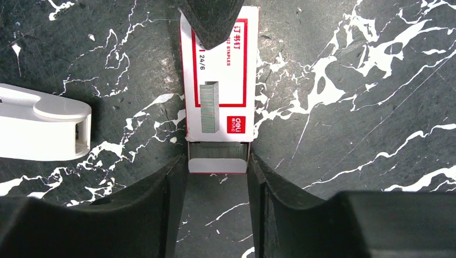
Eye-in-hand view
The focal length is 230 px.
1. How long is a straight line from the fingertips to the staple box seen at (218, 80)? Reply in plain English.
5.2 centimeters in a straight line.
